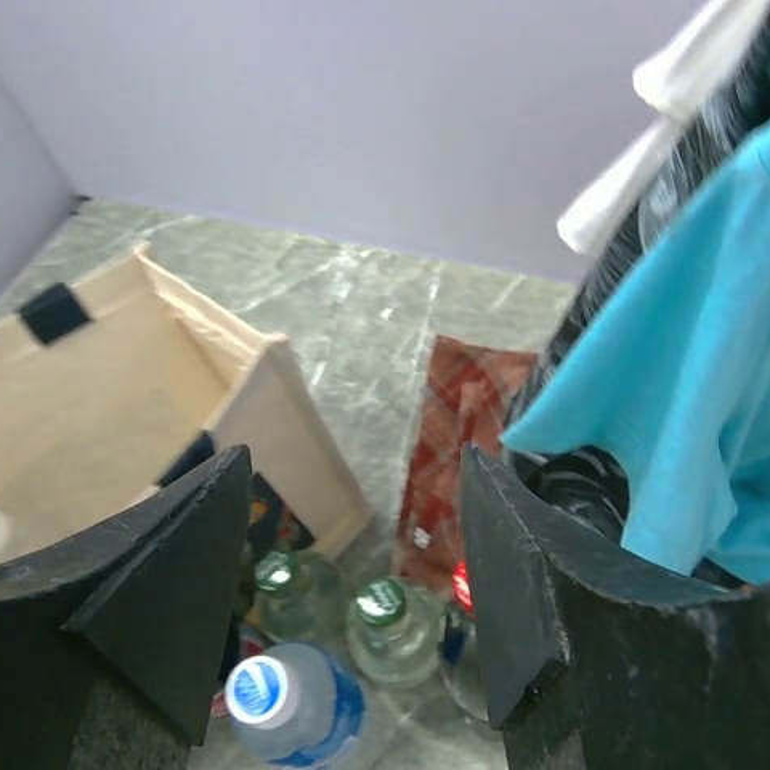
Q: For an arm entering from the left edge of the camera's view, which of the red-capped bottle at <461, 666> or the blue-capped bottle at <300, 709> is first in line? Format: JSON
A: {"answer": "the blue-capped bottle"}
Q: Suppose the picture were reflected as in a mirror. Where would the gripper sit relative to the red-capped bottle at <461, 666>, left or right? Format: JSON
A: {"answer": "right"}
